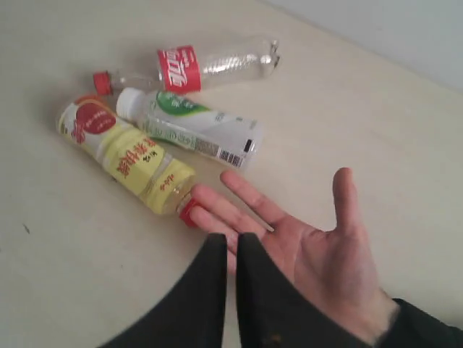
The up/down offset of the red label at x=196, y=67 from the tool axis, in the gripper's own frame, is 0.027 m up.
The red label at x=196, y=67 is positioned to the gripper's left.
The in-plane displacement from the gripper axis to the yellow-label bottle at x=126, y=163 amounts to 0.106 m to the left and 0.059 m down.
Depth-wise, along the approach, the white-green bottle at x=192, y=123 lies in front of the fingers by 0.284 m.
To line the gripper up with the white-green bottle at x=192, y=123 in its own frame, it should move 0.041 m to the left and 0.027 m down.
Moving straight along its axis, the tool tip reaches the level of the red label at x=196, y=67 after 0.350 m.
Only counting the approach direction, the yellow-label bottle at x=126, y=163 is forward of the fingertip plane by 0.245 m.
